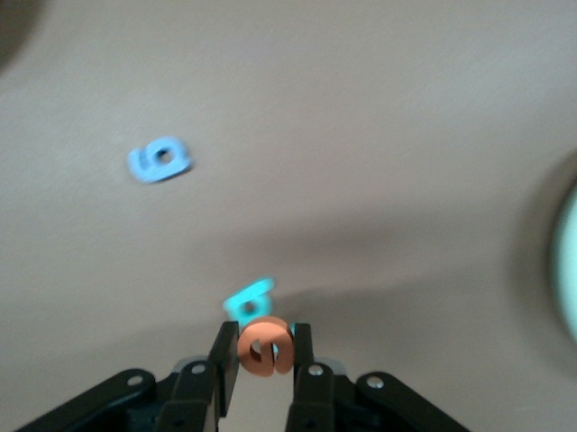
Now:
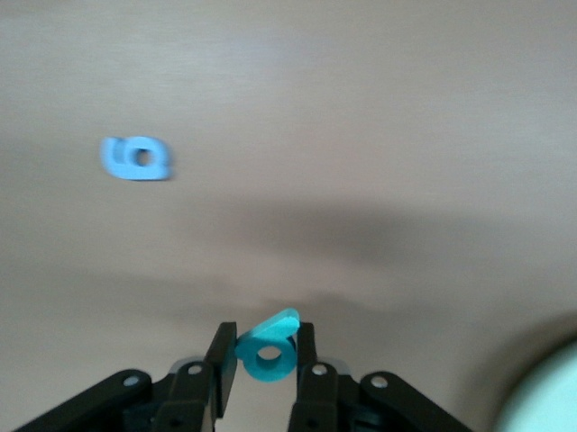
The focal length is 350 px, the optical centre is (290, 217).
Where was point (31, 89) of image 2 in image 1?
[54, 138]
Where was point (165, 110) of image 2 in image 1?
[169, 113]
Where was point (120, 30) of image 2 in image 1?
[111, 63]
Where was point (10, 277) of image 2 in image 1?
[86, 308]
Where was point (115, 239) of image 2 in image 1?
[165, 239]
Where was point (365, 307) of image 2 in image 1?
[397, 217]
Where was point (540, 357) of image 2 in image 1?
[562, 204]
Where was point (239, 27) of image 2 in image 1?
[204, 26]
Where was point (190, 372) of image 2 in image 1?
on the gripper
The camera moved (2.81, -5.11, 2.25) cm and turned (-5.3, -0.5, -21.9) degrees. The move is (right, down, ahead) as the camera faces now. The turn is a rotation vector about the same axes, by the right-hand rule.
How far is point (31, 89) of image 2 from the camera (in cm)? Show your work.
Match in image 1: (54, 138)
Lens distortion: small
Corrected for the turn = (54, 138) rotated by (5.3, 0.5, 21.9) degrees = (104, 19)
Parallax in x = 104 - 31 = 73 px
Pixels from centre = 104 - 290 = -186 px
Depth = (focal length * move right - pixels from centre * move ahead) / parallax = (350 * 2.81 - (-186) * 2.25) / 73 = (983.5 - (-418.5)) / 73 = 1402 / 73 = 19.2 cm
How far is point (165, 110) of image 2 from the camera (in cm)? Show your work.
Match in image 1: (169, 113)
Lens distortion: small
Corrected for the turn = (169, 113) rotated by (5.3, 0.5, 21.9) degrees = (223, 39)
Parallax in y = 39 - 110 = -71 px
Pixels from centre = 39 - 217 = -178 px
Depth = (focal length * move down - pixels from centre * move ahead) / parallax = (350 * (-5.11) - (-178) * 2.25) / (-71) = (-1788.5 - (-400.5)) / (-71) = -1388 / (-71) = 19.5 cm
